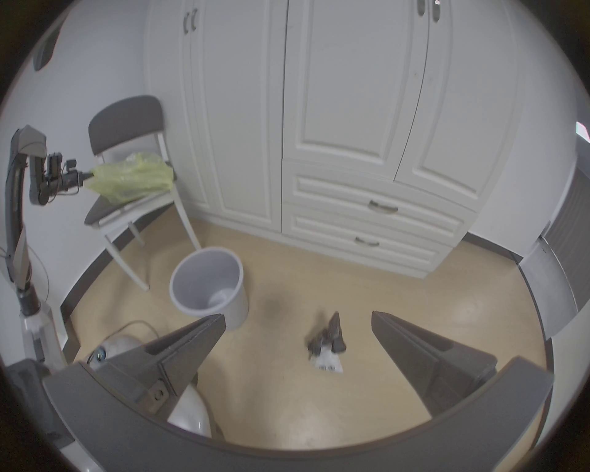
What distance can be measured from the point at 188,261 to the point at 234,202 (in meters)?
0.399

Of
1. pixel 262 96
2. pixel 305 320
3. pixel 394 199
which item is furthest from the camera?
pixel 305 320

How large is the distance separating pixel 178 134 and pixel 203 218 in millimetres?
524

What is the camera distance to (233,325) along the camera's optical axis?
1.612 ft

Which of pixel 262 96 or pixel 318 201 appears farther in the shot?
pixel 318 201

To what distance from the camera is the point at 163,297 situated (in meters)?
0.566

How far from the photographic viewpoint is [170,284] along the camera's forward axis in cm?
38.2

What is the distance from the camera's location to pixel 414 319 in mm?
552

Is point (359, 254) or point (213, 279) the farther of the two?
point (359, 254)

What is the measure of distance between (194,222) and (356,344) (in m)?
1.116

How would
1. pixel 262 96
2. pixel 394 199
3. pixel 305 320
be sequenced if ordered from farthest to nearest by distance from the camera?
pixel 305 320, pixel 394 199, pixel 262 96

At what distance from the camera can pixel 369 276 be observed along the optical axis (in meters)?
0.724

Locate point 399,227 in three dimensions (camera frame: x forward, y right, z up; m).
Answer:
(0.562, 0.416, 0.036)

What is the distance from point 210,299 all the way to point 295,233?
484mm

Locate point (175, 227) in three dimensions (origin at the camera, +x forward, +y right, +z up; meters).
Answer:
(0.905, -0.798, 0.064)

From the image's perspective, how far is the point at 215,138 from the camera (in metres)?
0.553

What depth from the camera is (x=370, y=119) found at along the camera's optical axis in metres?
0.372

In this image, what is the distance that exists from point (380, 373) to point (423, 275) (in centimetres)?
53.8

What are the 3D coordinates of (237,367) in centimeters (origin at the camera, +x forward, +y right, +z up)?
(42.2, -19.1, -43.6)

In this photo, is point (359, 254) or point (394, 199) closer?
point (394, 199)

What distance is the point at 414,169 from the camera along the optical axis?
413 mm

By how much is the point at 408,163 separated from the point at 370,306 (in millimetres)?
565

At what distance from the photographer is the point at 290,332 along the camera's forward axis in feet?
1.736
